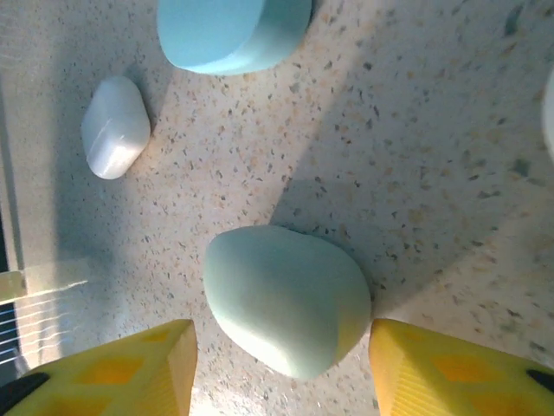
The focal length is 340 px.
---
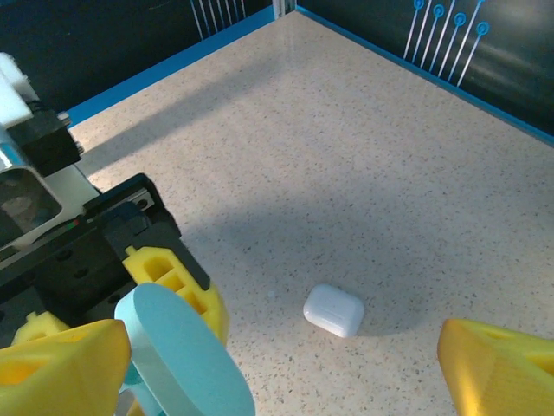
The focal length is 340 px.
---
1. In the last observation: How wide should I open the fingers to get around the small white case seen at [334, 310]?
Looks like 0.059 m.
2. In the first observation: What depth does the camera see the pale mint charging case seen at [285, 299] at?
The depth is 0.095 m.
